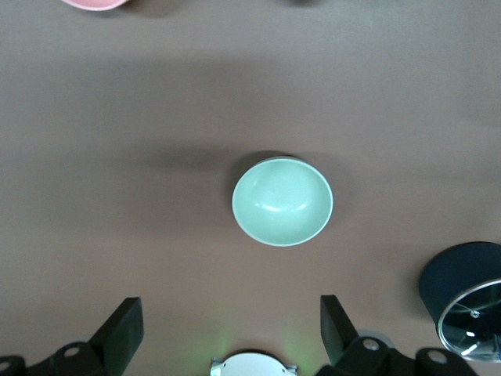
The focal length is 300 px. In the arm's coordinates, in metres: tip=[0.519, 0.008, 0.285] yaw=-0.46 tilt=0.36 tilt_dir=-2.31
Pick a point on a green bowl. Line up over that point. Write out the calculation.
Green bowl: at (282, 203)
Spot straight below the gripper: (263, 139)
Offset right in the picture ≈ 0.031 m
Offset up in the picture ≈ -0.098 m
Picture right, in the arm's axes = (cos(yaw), sin(yaw)) = (cos(-0.46), sin(-0.46)) = (0.896, -0.444)
Picture up, in the arm's axes = (-sin(yaw), cos(yaw)) = (0.444, 0.896)
Move = offset right × picture right + offset up × picture up = 0.031 × (0.896, -0.444) + (-0.098) × (0.444, 0.896) = (-0.016, -0.102) m
Goal = tip + move = (0.519, 0.008) + (-0.016, -0.102) = (0.503, -0.094) m
Distance to move = √((-0.016)² + (-0.102)²) = 0.103 m
Lined up before moving (within 0.02 m)? 0.103 ≥ 0.02, so no
